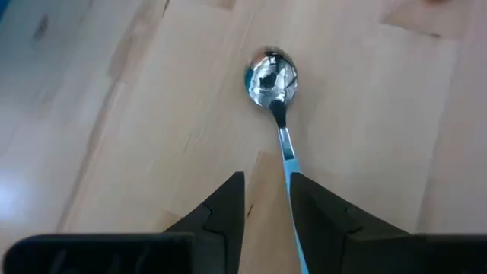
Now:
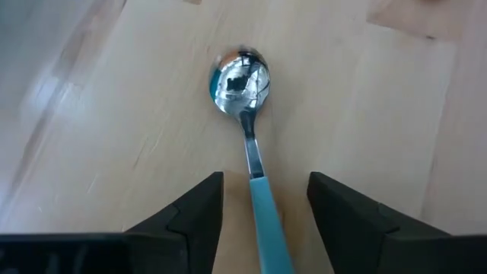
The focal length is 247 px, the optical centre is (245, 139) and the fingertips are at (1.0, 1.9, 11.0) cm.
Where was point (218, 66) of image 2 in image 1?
[250, 65]
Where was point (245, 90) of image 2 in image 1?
[274, 87]
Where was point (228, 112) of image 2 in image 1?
[262, 105]
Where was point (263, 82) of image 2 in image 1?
[289, 77]
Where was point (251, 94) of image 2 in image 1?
[280, 89]
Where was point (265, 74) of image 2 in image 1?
[290, 70]
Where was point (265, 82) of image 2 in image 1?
[291, 77]
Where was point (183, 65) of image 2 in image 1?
[220, 65]
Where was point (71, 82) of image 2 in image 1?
[123, 80]
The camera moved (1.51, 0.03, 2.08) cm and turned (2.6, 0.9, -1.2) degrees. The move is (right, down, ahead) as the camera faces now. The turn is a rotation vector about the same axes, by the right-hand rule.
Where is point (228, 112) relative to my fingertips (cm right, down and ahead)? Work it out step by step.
Same point in image 1: (262, 105)
Lens distortion: small
Without the rotation = (262, 105) rotated by (-2.6, -0.9, 1.2) degrees = (259, 117)
Parallax in x = 259 - 228 = 31 px
Pixels from centre = 259 - 245 = 14 px
Depth = (focal length * move right - pixels from centre * move ahead) / parallax = (247 * 1.51 - 14 * 2.08) / 31 = (372.97 - 29.12) / 31 = 343.85 / 31 = 11.1 cm
Right of the camera = (x - centre x) * depth / focal length = (228 - 245) * 11.1 / 247 = -0.8 cm
Down from the camera = (y - centre y) * depth / focal length = (112 - 139) * 11.1 / 247 = -1.2 cm
Offset = (right, down, depth) - fingertips = (-0.8, -1.2, 11.1) - (1.0, 1.9, 11.0) = (-1.8, -3.1, 0.1) cm
Would closing now pinch that exact spot? no
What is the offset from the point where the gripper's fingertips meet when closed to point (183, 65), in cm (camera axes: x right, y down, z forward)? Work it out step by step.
Same point in image 1: (220, 65)
Lens distortion: small
Without the rotation = (220, 65) rotated by (-2.6, -0.9, 1.2) degrees = (218, 76)
Parallax in x = 218 - 183 = 35 px
Pixels from centre = 218 - 245 = -27 px
Depth = (focal length * move right - pixels from centre * move ahead) / parallax = (247 * 1.51 - (-27) * 2.08) / 35 = (372.97 - (-56.16)) / 35 = 429.13 / 35 = 12.3 cm
Right of the camera = (x - centre x) * depth / focal length = (183 - 245) * 12.3 / 247 = -3.1 cm
Down from the camera = (y - centre y) * depth / focal length = (65 - 139) * 12.3 / 247 = -3.7 cm
Offset = (right, down, depth) - fingertips = (-3.1, -3.7, 12.3) - (1.0, 1.9, 11.0) = (-4.1, -5.6, 1.3) cm
Would closing now pinch that exact spot? no
